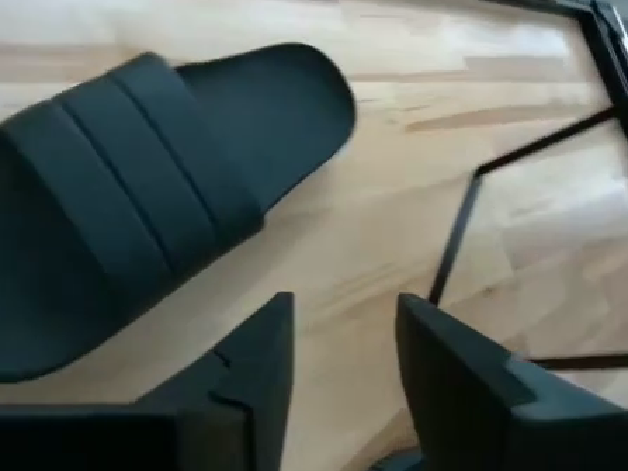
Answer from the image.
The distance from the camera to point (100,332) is 16.6 centimetres.
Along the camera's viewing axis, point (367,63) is 35.3 centimetres out.
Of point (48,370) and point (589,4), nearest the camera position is point (48,370).
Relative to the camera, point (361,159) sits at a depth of 32.2 centimetres.
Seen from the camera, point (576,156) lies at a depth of 53.0 centimetres.
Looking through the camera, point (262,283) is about 25.1 centimetres away.
